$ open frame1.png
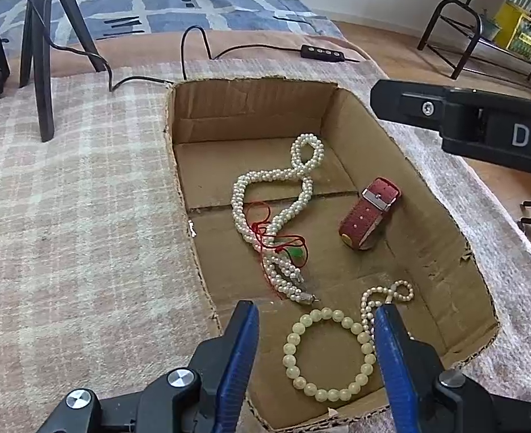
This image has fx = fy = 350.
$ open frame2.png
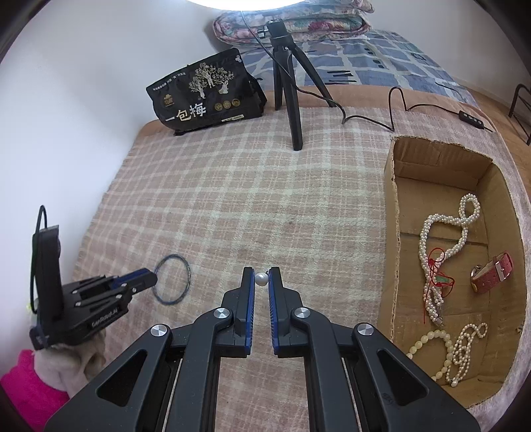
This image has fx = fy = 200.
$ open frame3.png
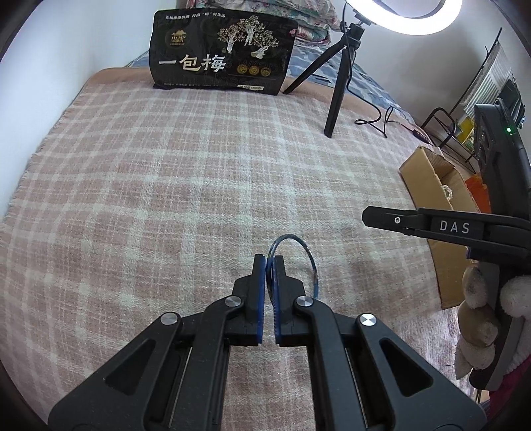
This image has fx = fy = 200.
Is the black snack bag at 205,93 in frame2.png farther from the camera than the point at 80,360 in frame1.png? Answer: Yes.
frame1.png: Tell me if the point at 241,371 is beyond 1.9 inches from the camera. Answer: Yes.
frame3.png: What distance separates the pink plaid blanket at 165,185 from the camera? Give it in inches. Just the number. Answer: 7.1
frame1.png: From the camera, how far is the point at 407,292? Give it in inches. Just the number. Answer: 9.6
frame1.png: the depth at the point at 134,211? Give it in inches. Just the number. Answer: 10.0
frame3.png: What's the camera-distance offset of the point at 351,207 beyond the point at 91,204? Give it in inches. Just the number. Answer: 3.1
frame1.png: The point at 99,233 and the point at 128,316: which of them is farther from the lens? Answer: point at 99,233
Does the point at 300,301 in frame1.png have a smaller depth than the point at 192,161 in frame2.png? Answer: Yes.
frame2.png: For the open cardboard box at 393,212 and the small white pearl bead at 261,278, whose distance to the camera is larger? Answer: open cardboard box
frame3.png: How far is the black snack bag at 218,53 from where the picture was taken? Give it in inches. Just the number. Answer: 9.7
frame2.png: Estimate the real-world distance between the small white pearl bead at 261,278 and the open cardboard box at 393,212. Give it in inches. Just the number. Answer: 4.7
